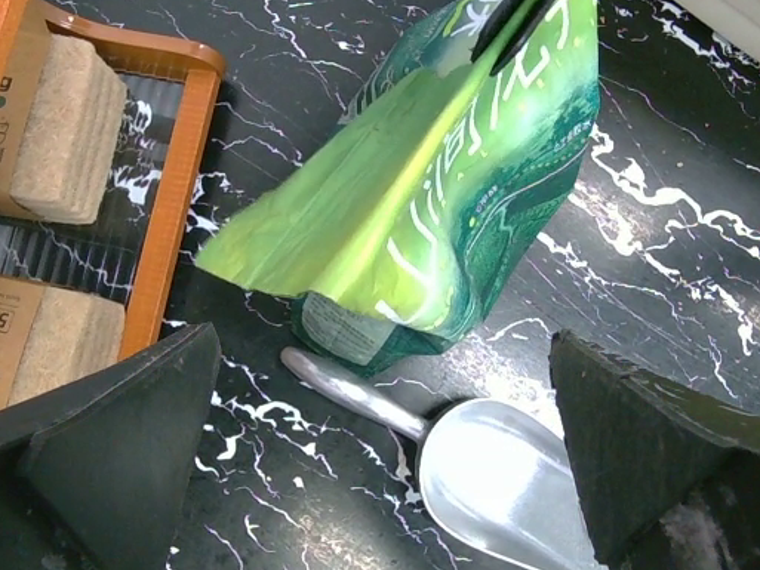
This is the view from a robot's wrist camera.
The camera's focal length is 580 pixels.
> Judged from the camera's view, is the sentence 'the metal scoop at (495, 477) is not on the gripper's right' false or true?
False.
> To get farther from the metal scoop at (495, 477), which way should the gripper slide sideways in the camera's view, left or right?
Left.
